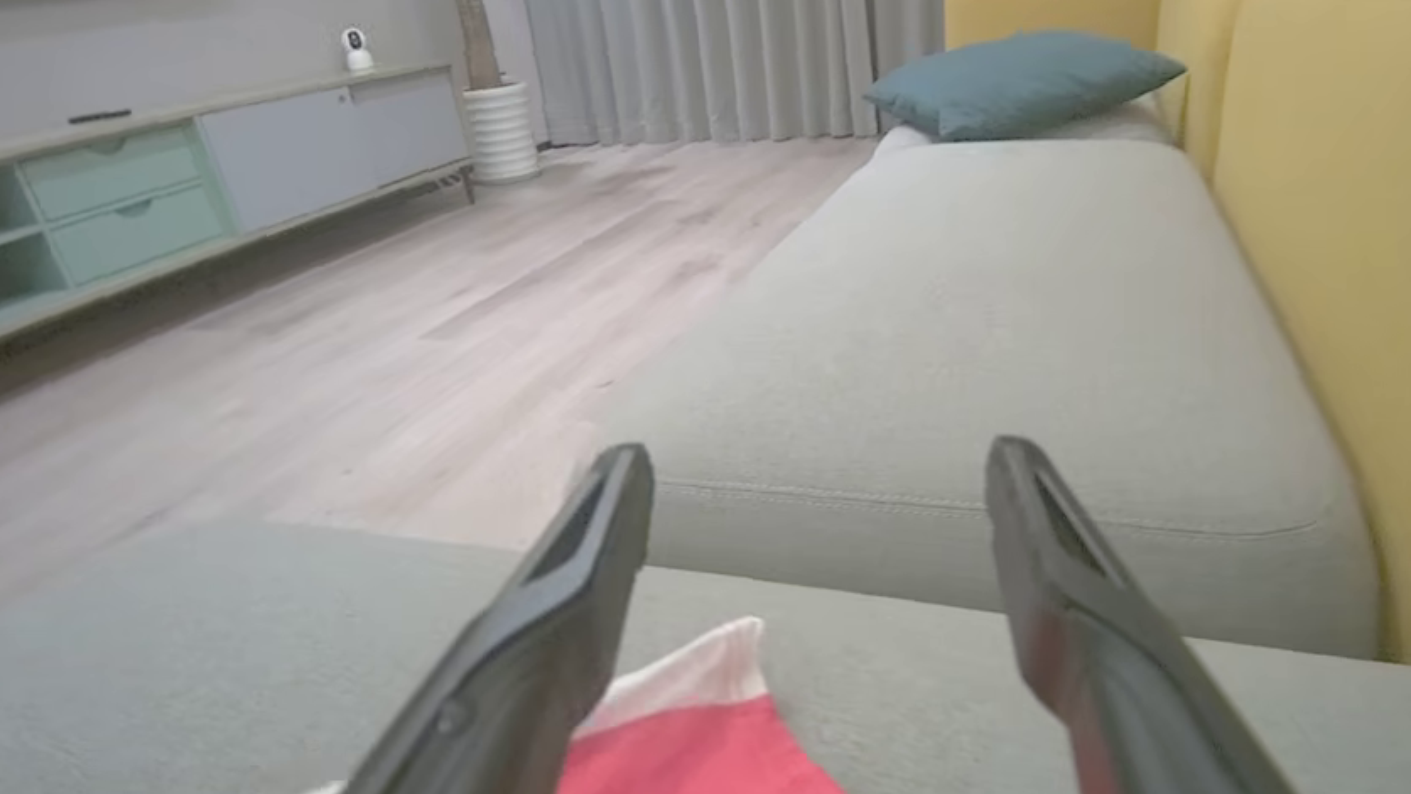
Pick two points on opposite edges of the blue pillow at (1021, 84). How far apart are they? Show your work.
True span ≈ 50.8 cm
Edge pixels: (889, 114), (1159, 54)
Span in the image = √((1159 − 889)² + (114 − 54)²) = 277 px
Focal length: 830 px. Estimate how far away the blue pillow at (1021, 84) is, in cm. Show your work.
Depth = focal length × true span / span in the image = 830 × 50.8 / 277 = 152.2 cm
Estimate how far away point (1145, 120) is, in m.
1.58
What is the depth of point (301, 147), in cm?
235.8
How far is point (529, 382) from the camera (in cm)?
158.5
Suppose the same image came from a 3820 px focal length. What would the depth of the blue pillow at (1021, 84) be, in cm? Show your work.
Depth = focal length × true span / span in the image = 3820 × 50.8 / 277 = 700.6 cm
